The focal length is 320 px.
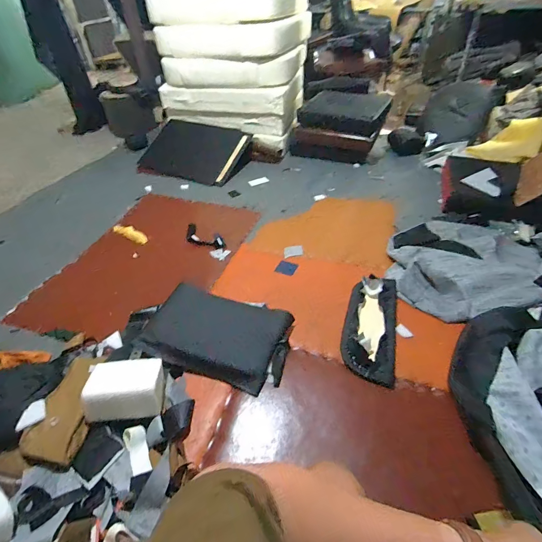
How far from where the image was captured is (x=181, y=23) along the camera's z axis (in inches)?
73.98

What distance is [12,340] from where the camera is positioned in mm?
1121

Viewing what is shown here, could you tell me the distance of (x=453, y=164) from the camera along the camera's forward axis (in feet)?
5.986

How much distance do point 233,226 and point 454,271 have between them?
979 mm

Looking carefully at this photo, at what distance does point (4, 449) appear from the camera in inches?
32.96

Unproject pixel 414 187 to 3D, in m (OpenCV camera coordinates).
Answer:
(0.779, -0.456, 1.759)

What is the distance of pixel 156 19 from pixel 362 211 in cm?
162.9

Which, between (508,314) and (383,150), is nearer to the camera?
(508,314)

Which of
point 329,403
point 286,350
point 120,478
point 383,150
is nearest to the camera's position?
point 120,478

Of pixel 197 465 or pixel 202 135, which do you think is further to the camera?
pixel 202 135

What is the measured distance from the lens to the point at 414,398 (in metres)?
0.921

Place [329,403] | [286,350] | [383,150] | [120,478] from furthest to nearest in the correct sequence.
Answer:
[383,150], [286,350], [329,403], [120,478]

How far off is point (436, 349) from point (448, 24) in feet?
7.100

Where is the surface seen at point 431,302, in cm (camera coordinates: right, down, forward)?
(57.8, 11.2, 117.0)

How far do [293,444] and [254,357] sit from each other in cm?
26.6

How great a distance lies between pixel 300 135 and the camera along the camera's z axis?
1978 millimetres

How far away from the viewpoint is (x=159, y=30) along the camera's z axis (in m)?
1.910

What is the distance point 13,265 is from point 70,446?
1228 mm

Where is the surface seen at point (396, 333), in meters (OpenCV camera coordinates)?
(0.424, 0.210, 1.095)

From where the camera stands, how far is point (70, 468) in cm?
77.0

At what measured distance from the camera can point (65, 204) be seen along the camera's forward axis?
1.816 metres

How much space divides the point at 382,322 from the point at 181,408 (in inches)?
26.60

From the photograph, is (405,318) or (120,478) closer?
(120,478)
